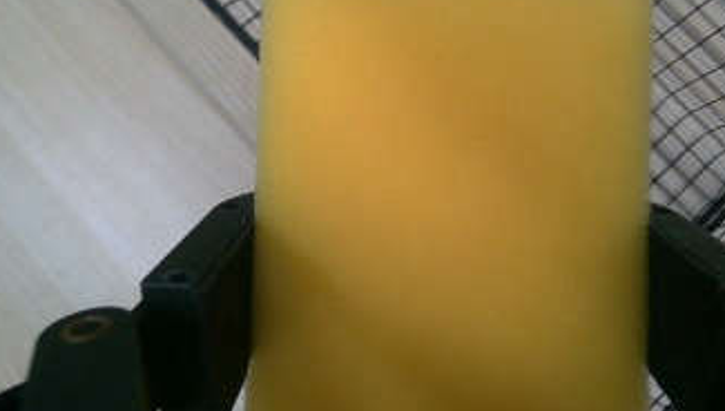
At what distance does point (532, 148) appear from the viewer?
0.258 ft

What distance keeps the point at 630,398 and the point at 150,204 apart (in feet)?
0.766

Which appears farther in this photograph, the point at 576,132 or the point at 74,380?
the point at 576,132

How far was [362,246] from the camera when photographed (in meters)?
0.081

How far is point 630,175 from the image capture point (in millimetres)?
79

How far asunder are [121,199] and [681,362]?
0.827 ft

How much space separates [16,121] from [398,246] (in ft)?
0.870

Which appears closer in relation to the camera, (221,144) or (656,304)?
(656,304)

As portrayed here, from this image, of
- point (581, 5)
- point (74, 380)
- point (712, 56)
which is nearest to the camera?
point (74, 380)

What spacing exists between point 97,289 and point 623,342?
0.247m

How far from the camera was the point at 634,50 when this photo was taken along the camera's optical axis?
0.255 ft

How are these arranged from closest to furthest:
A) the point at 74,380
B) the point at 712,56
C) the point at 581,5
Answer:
the point at 74,380, the point at 581,5, the point at 712,56

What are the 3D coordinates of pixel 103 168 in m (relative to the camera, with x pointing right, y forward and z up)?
(-0.133, 0.257, 0.019)

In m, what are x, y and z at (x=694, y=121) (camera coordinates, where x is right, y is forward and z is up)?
(0.173, 0.239, 0.043)

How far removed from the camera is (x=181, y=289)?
6.6cm

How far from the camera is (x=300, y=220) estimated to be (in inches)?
3.22

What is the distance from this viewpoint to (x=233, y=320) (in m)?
0.077

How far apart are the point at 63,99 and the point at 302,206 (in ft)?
0.784

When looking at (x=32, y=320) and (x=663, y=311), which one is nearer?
(x=663, y=311)

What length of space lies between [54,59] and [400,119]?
25.9cm

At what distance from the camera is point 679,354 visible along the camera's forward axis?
7.3 cm

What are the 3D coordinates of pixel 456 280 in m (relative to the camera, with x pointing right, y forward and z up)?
(0.016, 0.080, -0.012)

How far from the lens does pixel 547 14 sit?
77 millimetres
